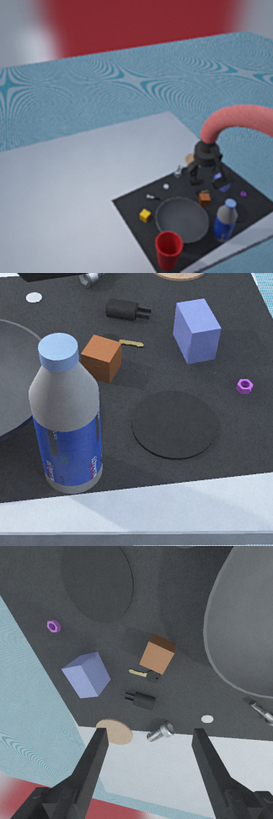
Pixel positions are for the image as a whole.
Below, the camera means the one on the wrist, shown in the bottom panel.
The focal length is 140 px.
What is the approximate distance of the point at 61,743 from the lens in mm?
2427

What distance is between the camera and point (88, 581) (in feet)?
0.61

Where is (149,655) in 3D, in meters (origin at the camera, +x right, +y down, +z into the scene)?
(0.018, -0.035, 0.187)

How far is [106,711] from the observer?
1.084 feet

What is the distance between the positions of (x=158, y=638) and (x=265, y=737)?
0.912 ft

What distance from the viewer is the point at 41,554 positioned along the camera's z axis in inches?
7.34

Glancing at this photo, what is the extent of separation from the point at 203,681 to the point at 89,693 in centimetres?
18.5

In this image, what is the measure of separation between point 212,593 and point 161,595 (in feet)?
0.24

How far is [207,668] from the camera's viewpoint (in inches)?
8.31

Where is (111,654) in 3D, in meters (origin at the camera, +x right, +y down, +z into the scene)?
(-0.041, -0.047, 0.241)

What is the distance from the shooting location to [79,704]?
13.33 inches

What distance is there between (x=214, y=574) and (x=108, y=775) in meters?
0.63

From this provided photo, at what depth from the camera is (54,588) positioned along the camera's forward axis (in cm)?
20.6

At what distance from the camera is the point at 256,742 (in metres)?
0.27
